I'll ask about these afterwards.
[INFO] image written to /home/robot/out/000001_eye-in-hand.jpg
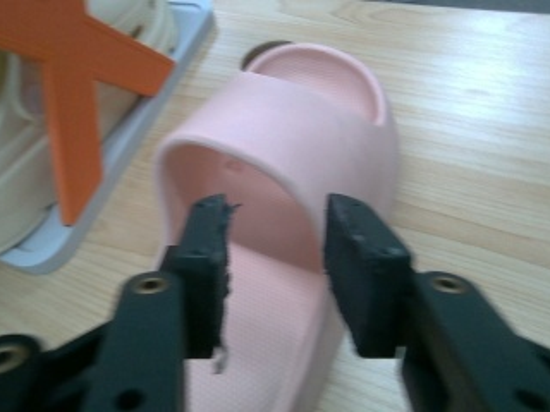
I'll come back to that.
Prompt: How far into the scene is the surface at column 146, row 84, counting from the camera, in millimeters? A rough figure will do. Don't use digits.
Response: two hundred fifty-one millimetres

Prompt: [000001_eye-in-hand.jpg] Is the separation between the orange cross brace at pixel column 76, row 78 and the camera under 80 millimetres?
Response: nope

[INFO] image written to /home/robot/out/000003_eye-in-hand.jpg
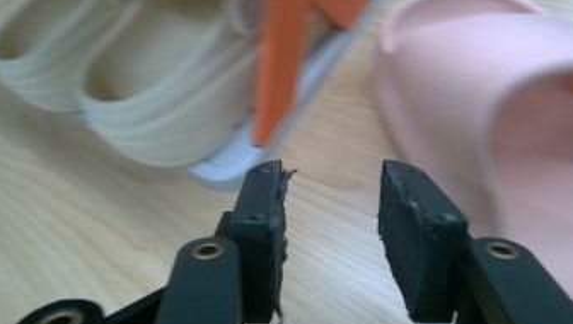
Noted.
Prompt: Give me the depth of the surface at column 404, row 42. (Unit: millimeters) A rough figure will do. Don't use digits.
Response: one hundred eighty-eight millimetres

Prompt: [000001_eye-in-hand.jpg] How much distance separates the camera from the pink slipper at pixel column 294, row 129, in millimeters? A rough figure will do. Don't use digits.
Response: one hundred forty-eight millimetres

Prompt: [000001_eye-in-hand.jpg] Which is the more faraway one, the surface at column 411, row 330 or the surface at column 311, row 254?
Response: the surface at column 311, row 254

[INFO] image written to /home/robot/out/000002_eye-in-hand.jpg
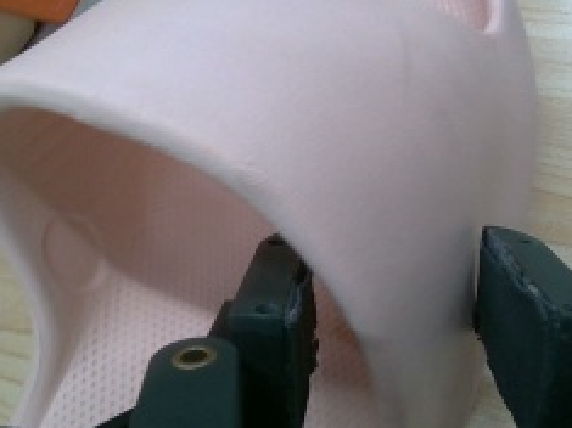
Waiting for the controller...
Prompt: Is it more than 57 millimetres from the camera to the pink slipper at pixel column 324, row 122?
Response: yep

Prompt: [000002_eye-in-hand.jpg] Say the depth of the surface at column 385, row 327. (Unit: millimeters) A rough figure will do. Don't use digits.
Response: seventy-one millimetres

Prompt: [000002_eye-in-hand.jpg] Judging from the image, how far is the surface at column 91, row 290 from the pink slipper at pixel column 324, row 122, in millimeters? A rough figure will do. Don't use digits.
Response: ninety millimetres

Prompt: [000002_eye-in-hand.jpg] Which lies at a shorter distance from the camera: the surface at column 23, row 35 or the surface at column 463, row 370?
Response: the surface at column 463, row 370

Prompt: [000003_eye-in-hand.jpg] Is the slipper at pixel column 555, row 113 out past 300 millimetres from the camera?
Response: nope

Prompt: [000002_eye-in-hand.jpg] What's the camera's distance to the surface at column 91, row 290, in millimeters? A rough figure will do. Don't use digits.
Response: one hundred thirty-eight millimetres

